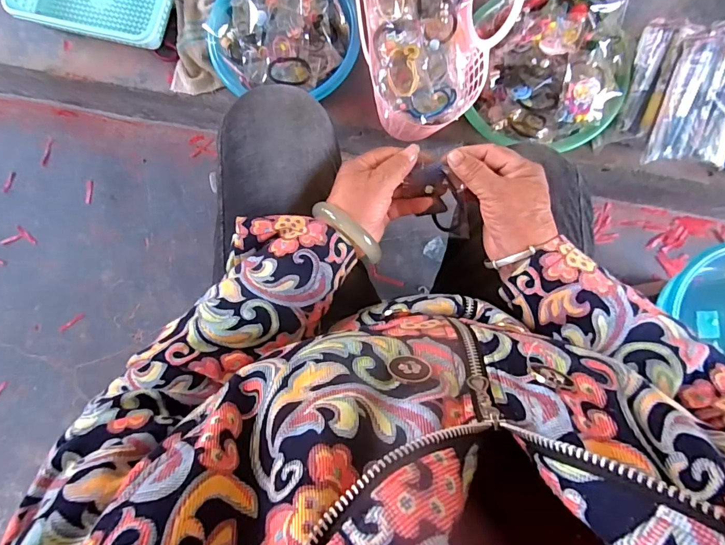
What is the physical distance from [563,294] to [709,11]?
0.672 meters

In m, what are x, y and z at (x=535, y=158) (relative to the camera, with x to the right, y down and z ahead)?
(0.210, -0.141, 0.529)

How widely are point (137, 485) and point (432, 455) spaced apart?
12.5cm

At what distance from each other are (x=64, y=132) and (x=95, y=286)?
341 mm

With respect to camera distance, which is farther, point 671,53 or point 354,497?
point 671,53

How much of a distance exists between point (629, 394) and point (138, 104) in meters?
0.850

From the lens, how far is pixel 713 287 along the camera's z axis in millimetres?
681

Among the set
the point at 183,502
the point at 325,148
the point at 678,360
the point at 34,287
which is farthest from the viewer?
the point at 34,287

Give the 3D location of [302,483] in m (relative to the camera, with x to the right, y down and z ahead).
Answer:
(-0.027, 0.089, 0.179)

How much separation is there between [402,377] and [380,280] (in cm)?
62.8

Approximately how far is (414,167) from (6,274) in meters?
0.917

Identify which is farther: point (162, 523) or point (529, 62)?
point (529, 62)

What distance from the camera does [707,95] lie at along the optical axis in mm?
574

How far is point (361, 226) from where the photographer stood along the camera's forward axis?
356mm

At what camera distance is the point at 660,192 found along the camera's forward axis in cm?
77.1

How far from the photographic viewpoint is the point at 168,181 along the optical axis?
0.828 metres

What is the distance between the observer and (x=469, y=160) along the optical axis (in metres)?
0.373

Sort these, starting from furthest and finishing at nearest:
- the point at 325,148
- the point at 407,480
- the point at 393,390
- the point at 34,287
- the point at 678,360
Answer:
the point at 34,287 → the point at 325,148 → the point at 678,360 → the point at 393,390 → the point at 407,480

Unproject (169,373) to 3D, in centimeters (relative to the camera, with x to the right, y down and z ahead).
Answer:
(-14.3, 7.4, 29.7)

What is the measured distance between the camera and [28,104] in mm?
817

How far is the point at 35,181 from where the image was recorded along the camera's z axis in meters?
0.811

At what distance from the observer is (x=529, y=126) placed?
2.008 feet
